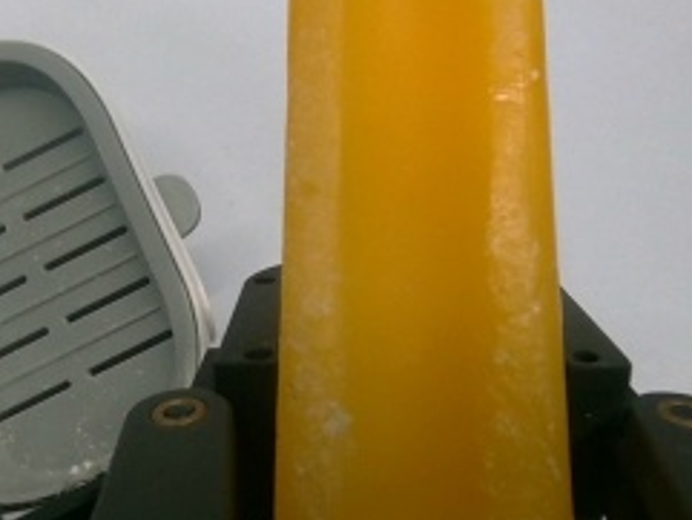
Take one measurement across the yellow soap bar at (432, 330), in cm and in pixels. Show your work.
Actual size: about 3.3 cm
Edges: (282, 330), (558, 330)
Size in pixels = 558 - 282 = 276 px
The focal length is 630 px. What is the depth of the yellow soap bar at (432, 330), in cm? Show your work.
Depth = focal length * actual size / size in pixels = 630 * 3.3 / 276 = 7.5 cm
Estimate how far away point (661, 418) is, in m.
0.078
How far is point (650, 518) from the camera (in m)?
0.072
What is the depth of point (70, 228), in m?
0.175
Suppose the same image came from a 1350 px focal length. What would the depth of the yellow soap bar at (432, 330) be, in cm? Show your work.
Depth = focal length * actual size / size in pixels = 1350 * 3.3 / 276 = 16.1 cm
